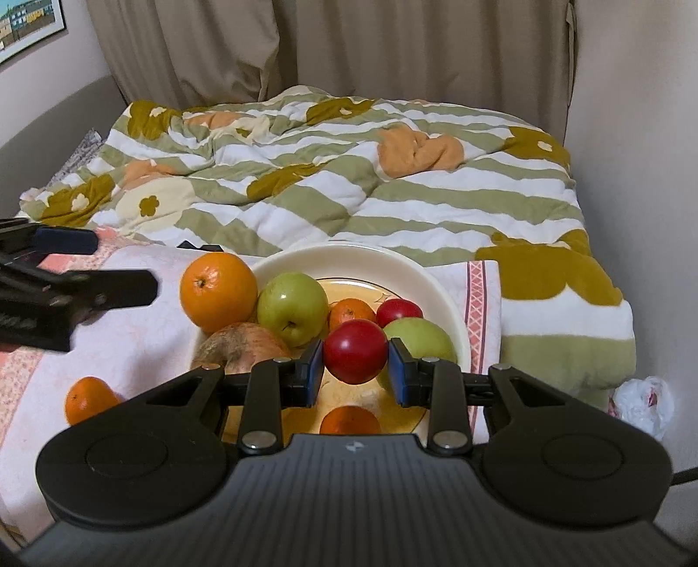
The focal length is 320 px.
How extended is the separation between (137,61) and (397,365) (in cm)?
186.2

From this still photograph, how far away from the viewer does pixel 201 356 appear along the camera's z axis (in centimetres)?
18.5

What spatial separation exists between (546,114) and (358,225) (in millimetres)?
959

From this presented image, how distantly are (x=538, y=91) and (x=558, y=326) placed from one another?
3.635ft

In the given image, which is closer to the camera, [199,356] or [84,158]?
[199,356]

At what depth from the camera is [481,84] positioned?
106.4 centimetres

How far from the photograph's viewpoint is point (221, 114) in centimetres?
102.1

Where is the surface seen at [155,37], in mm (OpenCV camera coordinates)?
(-938, -1095, 1027)

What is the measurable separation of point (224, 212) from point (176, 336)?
502 millimetres

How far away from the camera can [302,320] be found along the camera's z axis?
0.713ft

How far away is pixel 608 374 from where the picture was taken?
297 millimetres

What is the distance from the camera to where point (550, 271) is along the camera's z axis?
374 mm

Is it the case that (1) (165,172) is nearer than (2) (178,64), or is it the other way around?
(1) (165,172)

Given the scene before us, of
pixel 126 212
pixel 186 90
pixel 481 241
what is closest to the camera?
pixel 481 241

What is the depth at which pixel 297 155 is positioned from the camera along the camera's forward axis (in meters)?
0.834

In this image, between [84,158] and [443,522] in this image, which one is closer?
[443,522]

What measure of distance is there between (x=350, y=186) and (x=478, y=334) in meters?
0.506

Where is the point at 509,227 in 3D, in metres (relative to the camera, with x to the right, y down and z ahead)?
(0.300, -0.078, 0.572)

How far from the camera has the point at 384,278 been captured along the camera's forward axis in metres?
0.270

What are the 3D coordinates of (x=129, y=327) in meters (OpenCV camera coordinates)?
(-0.234, 0.062, 0.278)

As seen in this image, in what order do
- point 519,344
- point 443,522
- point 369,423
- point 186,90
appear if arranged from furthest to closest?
point 186,90
point 519,344
point 369,423
point 443,522

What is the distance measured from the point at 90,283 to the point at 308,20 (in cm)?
131.1

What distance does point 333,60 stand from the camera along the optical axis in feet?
3.731
